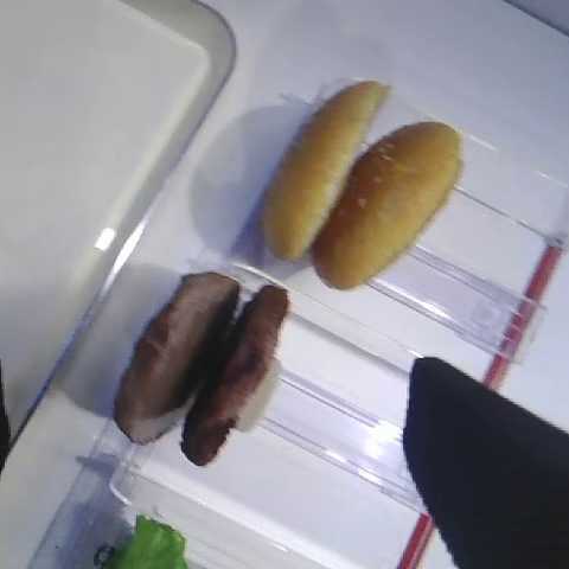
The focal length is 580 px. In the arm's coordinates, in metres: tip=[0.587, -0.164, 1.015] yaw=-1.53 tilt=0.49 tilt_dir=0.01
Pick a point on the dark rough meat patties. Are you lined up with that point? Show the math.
Dark rough meat patties: pixel (202, 371)
Where the gripper would land: (201, 357)
Offset right in the picture ≈ 0.001 m
Offset up in the picture ≈ -0.008 m
Picture right, in the arm's axes = (cos(yaw), sin(yaw)) = (cos(-1.53), sin(-1.53)) = (0.041, -0.999)
Picture up, in the arm's axes = (-sin(yaw), cos(yaw)) = (0.999, 0.041)
Move = offset right × picture right + offset up × picture up = 0.001 × (0.041, -0.999) + (-0.008) × (0.999, 0.041) = (-0.008, -0.001) m
Goal = tip + move = (0.587, -0.164) + (-0.008, -0.001) = (0.579, -0.165) m
Distance to move = √((-0.008)² + (-0.001)²) = 0.008 m
Lined up (within 0.02 m)? 0.008 < 0.02, so yes
